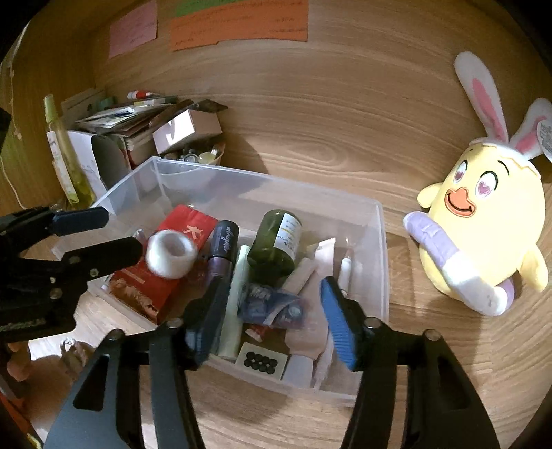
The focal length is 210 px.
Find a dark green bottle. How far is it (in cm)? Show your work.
Location: (273, 253)
Opposite edges: (253, 243), (296, 251)
Size in pixels = sqrt((296 - 253)^2 + (251 - 243)^2) = 44 px
Actual size ≈ 3.8 cm
Distance from the camera = focal length * actual size / size in pixels = 210 * 3.8 / 44 = 18.1 cm
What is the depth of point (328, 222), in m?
0.205
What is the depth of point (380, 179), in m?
0.265
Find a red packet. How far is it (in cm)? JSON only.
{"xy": [135, 286], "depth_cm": 14.6}
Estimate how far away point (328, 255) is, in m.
0.200
